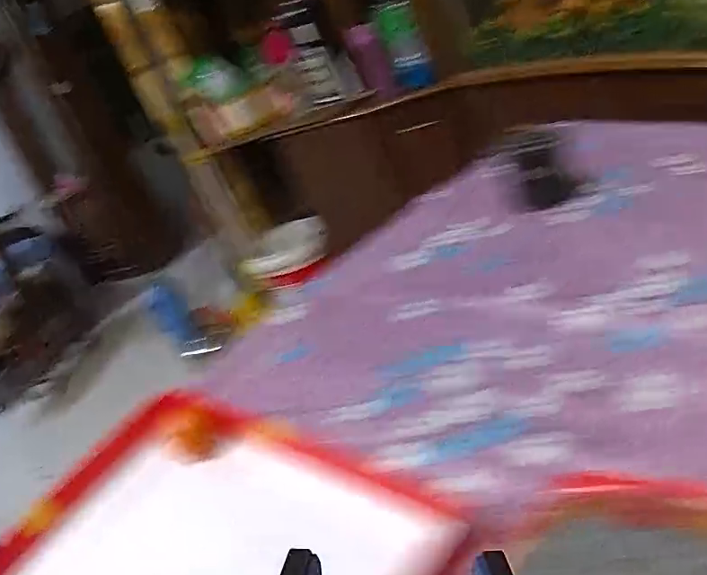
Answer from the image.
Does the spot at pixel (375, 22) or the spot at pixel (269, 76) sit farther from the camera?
The spot at pixel (269, 76).
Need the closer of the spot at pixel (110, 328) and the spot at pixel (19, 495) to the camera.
The spot at pixel (19, 495).
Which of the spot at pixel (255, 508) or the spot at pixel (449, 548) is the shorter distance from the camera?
The spot at pixel (449, 548).
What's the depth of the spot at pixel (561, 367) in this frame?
0.29 m.
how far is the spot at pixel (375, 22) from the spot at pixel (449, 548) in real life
1.46 m.
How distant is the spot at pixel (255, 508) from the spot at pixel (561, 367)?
0.18 m.
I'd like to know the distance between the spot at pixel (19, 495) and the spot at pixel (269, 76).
2.00 m.
